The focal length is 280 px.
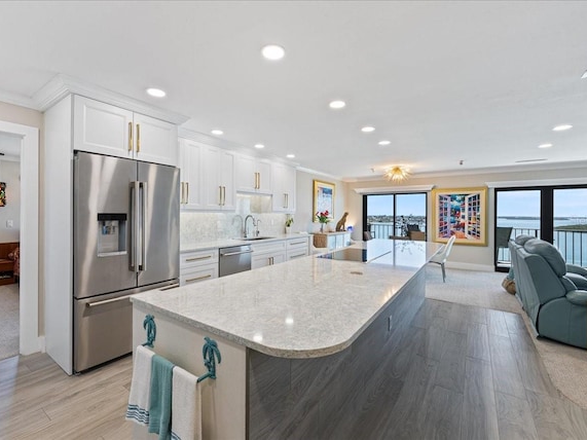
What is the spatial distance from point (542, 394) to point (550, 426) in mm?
391

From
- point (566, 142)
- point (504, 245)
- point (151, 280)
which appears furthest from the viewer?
point (504, 245)

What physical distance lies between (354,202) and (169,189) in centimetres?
654

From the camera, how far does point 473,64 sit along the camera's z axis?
202 cm

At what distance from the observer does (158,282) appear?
9.36 ft

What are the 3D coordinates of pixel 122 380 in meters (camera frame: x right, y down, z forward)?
(-1.42, 1.33, 2.29)

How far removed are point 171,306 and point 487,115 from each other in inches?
141

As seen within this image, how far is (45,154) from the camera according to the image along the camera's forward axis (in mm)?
2714

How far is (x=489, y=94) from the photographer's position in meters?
2.52

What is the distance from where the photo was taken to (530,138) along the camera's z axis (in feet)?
12.9

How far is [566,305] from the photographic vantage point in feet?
9.43

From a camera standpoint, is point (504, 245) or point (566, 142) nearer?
point (566, 142)

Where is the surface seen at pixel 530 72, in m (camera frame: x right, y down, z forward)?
(1.82, -1.13, 2.13)

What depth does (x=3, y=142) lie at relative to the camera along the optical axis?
441cm

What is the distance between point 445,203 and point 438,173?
0.80m

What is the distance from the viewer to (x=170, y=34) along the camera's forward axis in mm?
1701

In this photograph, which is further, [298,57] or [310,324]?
[298,57]

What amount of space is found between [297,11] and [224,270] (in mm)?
3055

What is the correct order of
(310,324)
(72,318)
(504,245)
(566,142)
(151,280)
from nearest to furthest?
(310,324), (72,318), (151,280), (566,142), (504,245)

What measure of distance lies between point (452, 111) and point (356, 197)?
568 centimetres

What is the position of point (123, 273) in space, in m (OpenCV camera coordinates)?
(-1.59, 0.50, 2.58)

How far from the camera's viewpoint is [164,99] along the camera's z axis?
8.67 feet

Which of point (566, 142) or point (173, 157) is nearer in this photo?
point (173, 157)
